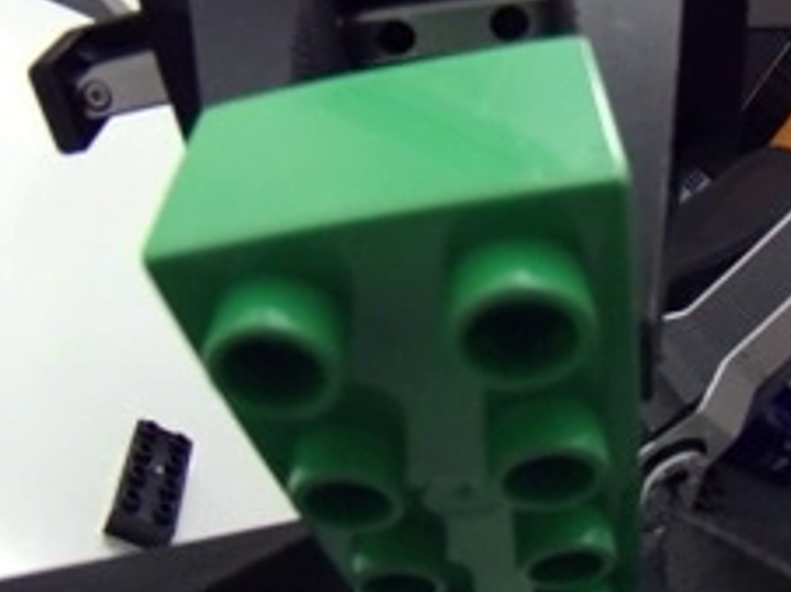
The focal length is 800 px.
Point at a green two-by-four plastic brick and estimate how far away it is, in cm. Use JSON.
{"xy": [390, 225], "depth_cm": 4.7}
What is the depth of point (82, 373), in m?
0.385
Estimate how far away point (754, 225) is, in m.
1.046
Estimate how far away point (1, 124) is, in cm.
49.9
